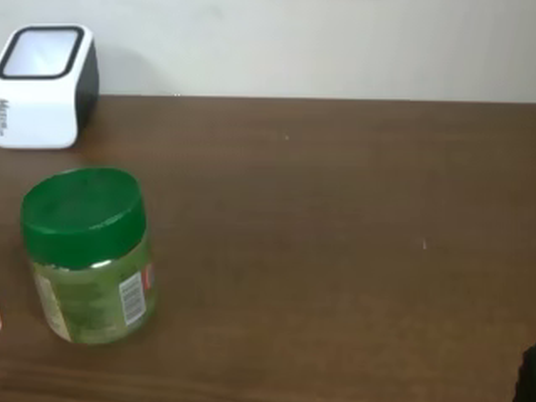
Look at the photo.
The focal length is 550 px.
If the items were listed from top to bottom as they appear in the image, would the barcode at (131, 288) come after the jar?
yes
If a horizontal line sweeps down the photo from its top edge, which would it touch first, the jar or the barcode?
the jar
Which vertical line of a 3x3 composition grid lies farther from the barcode: right or left?
right
A puck slides from the jar horizontally toward the right border of the image. Will it go over the image's central vertical line?
yes
Suppose someone pokes the barcode so it slides left in the picture; does it go toward the centre or away from the centre of the frame?
away from the centre
